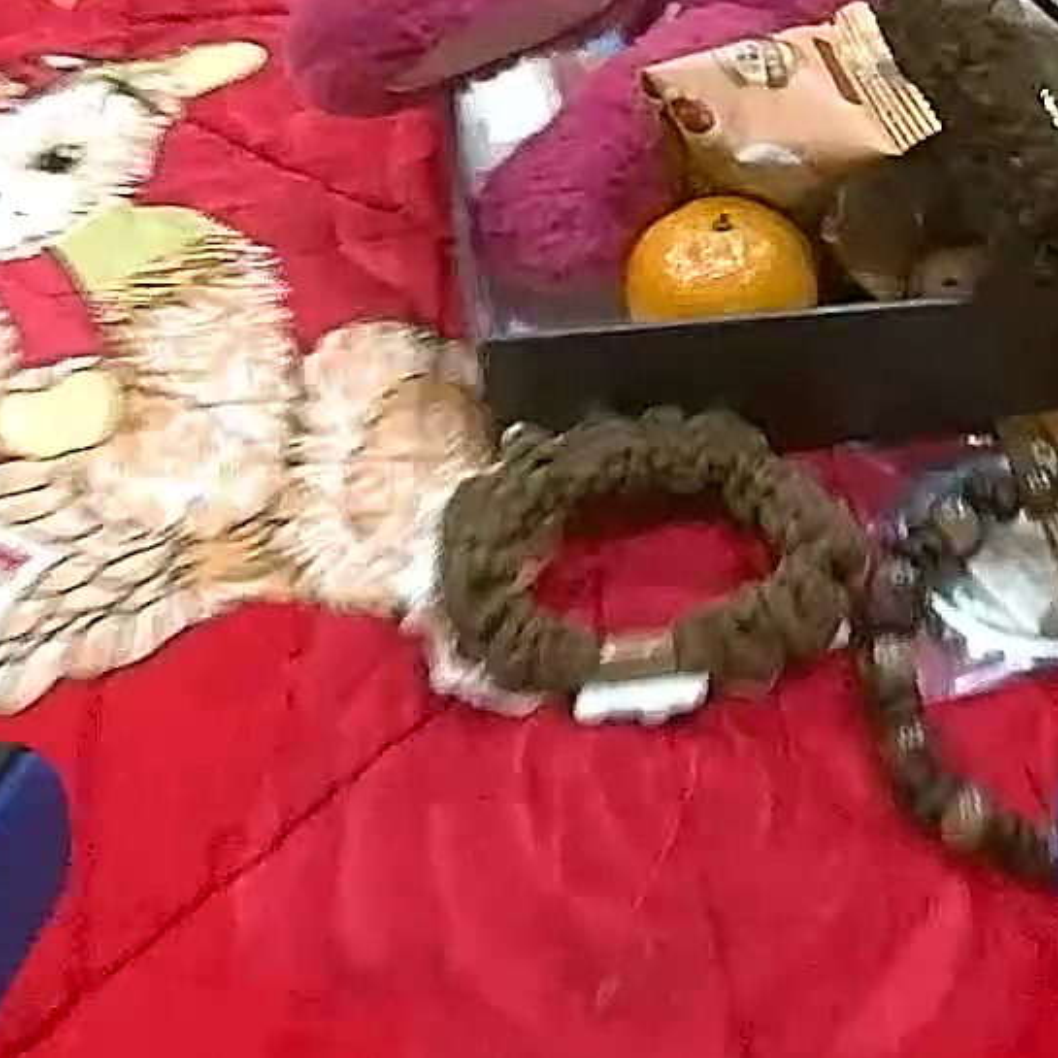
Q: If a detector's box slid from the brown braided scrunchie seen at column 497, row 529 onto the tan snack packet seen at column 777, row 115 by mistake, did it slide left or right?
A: right
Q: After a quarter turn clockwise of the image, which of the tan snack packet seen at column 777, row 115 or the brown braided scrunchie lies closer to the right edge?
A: the tan snack packet
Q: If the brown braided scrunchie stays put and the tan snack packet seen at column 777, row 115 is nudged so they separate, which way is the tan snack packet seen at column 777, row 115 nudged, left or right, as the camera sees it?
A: right
